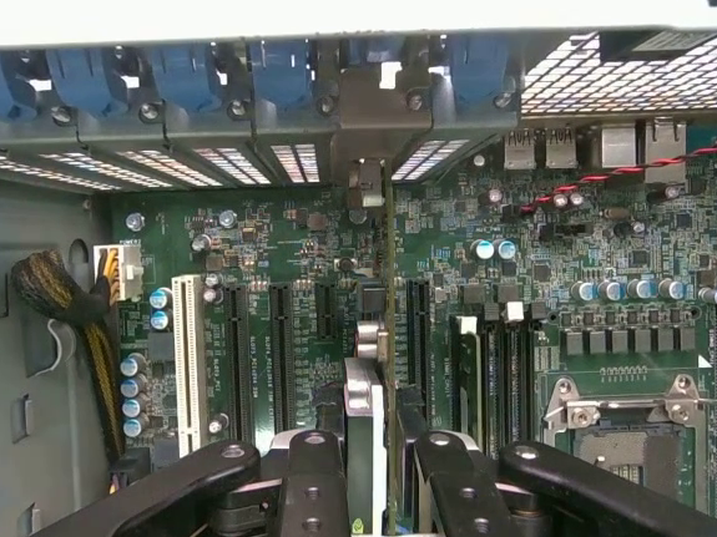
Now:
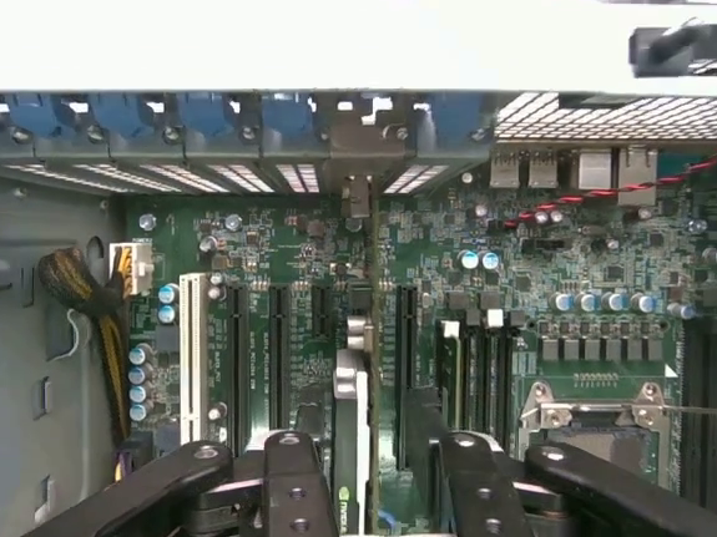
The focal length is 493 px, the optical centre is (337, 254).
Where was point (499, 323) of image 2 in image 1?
[519, 316]
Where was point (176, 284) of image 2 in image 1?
[168, 288]
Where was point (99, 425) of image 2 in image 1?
[90, 443]
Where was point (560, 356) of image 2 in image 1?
[585, 350]
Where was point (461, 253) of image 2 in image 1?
[475, 243]
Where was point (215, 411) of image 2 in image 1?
[215, 424]
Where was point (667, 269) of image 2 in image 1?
[697, 252]
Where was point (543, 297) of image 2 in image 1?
[564, 286]
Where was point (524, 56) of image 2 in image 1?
out of view
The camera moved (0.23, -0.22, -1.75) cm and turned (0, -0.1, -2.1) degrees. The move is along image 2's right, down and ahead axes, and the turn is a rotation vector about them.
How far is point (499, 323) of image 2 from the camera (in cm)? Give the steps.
Match in image 1: (519, 316)
Lens distortion: small
Corrected for the turn = (519, 316) rotated by (0, 0.1, 2.1) degrees = (518, 323)
Disparity in x = 518 - 499 = 19 px
Pixels from centre = 518 - 337 = 181 px
Depth = (focal length · move right - pixels from centre · move ahead) / disparity = (493 · 0.23 - 181 · (-1.75)) / 19 = (113.39 - (-316.75)) / 19 = 430.14 / 19 = 22.6 cm
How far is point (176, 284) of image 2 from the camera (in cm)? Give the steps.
Match in image 1: (168, 288)
Lens distortion: small
Corrected for the turn = (168, 288) rotated by (0, 0.1, 2.1) degrees = (168, 282)
Disparity in x = 168 - 176 = -8 px, too small to triangulate
Depth by eye ≈ 23.8 cm
